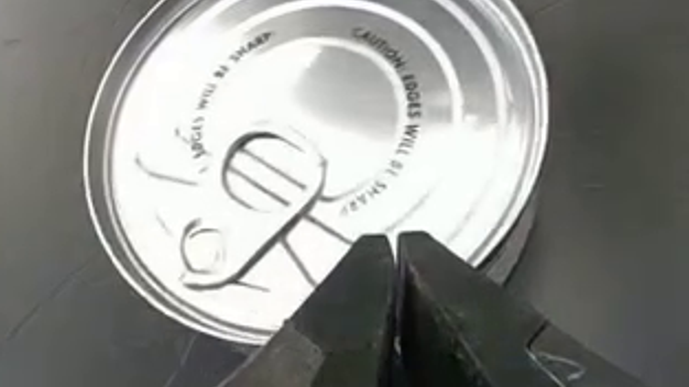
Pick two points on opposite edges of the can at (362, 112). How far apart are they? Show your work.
Physical size ≈ 8.2 cm
Edge pixels: (86, 192), (539, 62)
Size in the image = √((539 - 86)² + (192 - 62)²) = 471 px
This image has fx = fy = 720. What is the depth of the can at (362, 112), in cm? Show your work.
Depth = focal length × physical size / size in the image = 720 × 8.2 / 471 = 12.5 cm
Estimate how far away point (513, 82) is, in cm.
11.8
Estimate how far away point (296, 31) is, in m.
0.133
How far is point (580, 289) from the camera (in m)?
0.136
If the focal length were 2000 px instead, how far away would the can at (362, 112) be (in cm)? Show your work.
Depth = focal length × physical size / size in the image = 2000 × 8.2 / 471 = 34.8 cm
